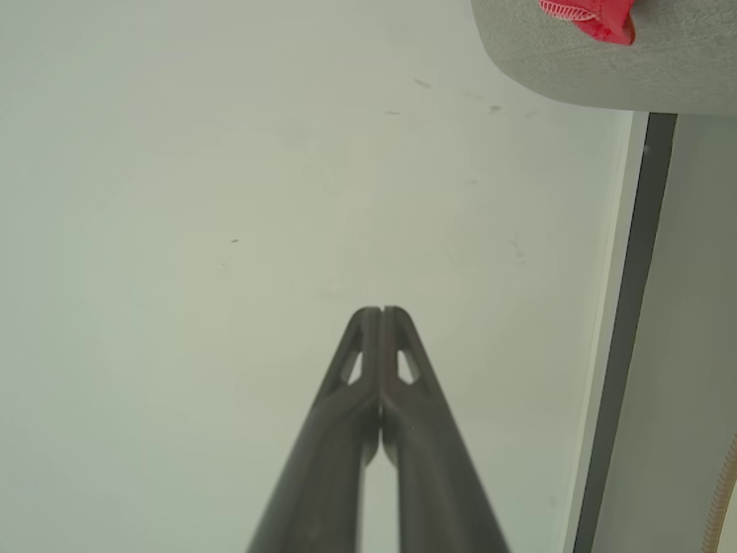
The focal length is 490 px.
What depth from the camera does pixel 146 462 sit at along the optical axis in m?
0.753

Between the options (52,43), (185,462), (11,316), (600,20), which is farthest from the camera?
(185,462)

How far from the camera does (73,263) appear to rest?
2.052 feet

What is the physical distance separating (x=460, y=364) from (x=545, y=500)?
38.5cm

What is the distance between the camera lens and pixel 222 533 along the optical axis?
835 millimetres

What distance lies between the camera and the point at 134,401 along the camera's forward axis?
709mm

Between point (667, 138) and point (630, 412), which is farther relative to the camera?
point (630, 412)

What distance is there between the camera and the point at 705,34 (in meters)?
0.188

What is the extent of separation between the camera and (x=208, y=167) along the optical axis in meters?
0.605

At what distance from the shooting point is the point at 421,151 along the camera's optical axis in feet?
2.044

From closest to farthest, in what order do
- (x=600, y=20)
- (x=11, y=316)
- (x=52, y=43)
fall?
(x=600, y=20)
(x=52, y=43)
(x=11, y=316)

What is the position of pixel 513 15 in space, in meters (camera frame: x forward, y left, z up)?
(0.335, -0.098, 0.177)

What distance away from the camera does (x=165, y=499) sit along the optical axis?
788 millimetres

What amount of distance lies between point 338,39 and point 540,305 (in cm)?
45.6

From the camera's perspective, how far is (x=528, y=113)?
0.618 metres

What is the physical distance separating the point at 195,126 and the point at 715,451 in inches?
31.02

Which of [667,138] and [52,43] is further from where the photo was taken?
[667,138]

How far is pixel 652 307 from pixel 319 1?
0.624 m

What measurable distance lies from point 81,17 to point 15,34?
7.0 cm

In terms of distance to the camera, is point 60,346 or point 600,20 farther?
point 60,346

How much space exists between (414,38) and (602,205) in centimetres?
34.2

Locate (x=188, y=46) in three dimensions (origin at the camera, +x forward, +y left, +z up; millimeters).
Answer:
(556, 196, 250)

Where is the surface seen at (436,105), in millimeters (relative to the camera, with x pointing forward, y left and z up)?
(604, -82, 209)
